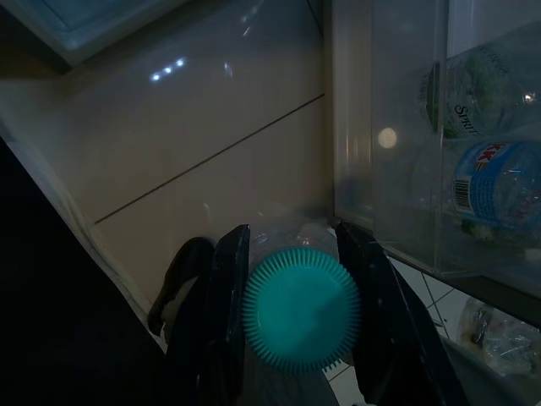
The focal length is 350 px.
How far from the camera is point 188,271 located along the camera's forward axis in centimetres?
61.2

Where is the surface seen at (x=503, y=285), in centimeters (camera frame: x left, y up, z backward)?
(-22.3, -8.1, -32.8)

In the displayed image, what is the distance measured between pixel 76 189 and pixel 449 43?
0.601 meters

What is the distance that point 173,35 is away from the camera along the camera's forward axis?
1.956ft

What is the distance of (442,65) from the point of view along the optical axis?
28.7cm

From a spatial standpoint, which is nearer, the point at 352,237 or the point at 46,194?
the point at 352,237

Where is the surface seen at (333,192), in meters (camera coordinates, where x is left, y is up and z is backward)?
(-0.126, 0.018, -0.696)

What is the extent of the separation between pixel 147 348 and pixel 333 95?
1.998ft

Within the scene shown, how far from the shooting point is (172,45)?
0.599m

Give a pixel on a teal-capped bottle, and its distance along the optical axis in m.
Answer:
(300, 309), 0.078 m

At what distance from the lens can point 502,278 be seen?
1.047 feet

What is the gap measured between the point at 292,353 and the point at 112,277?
2.194ft

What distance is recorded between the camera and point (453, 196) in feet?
0.933

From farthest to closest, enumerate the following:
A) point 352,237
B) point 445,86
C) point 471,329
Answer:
point 471,329 → point 445,86 → point 352,237

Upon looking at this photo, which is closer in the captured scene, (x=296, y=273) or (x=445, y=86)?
(x=296, y=273)

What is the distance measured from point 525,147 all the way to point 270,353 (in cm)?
24.5

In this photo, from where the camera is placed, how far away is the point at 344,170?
2.226ft

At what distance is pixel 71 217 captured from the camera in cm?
62.3
